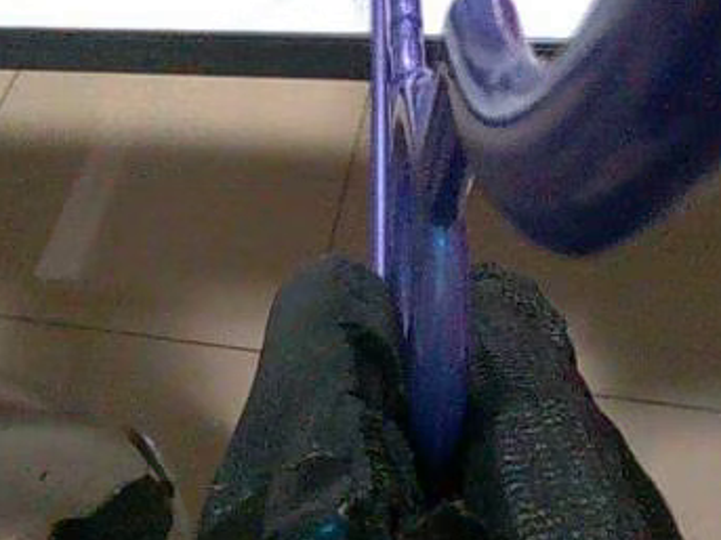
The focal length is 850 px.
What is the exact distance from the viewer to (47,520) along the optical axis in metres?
0.482

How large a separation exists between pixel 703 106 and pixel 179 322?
3.111ft

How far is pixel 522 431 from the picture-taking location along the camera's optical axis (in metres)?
0.064

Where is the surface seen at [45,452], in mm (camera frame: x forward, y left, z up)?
(456, 167, -97)

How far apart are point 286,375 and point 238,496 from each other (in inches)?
0.43

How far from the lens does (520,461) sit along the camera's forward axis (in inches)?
2.44

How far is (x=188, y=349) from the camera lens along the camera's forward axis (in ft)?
3.090

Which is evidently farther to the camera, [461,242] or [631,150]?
[461,242]

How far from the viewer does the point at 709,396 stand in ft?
2.772

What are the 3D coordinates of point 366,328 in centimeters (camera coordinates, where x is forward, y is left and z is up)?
(7.3, 0.0, -0.5)

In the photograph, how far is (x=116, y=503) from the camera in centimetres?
53.6

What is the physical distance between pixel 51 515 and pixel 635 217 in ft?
1.598

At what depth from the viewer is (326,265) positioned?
3.19 inches

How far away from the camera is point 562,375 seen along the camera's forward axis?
0.230ft

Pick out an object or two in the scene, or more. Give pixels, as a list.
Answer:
- thin blue hanger (398, 141)

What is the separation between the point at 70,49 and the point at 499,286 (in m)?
0.186
